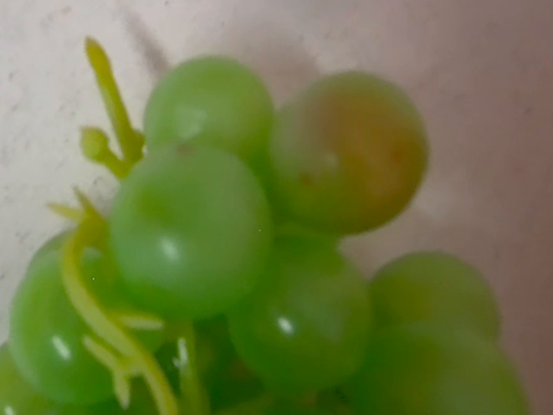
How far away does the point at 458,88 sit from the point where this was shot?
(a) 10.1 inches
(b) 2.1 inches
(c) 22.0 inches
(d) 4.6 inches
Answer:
(d) 4.6 inches
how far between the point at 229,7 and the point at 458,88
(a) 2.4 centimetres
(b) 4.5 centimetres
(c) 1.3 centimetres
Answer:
(b) 4.5 centimetres
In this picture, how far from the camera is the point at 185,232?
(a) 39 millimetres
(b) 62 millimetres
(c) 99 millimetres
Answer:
(b) 62 millimetres
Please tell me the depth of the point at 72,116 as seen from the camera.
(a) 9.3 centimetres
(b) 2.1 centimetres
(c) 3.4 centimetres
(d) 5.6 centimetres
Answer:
(a) 9.3 centimetres
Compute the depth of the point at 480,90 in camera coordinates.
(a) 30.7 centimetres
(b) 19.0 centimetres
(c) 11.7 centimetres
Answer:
(c) 11.7 centimetres
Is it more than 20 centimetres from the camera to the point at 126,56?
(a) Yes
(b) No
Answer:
(b) No
